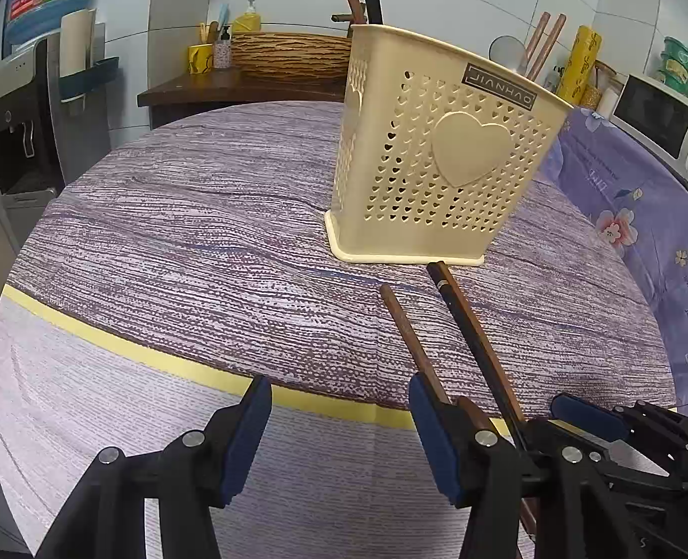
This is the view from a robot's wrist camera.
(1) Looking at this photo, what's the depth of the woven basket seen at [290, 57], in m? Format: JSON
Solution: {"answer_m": 0.581}
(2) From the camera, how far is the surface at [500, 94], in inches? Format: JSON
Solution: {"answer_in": 5.2}
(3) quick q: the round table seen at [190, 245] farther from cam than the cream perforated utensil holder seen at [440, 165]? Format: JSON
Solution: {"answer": true}
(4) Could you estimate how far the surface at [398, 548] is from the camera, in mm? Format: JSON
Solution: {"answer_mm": 95}
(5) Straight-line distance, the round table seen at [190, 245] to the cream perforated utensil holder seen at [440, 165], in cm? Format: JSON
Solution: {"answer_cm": 17.6}
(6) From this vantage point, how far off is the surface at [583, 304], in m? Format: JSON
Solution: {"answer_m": 0.242}
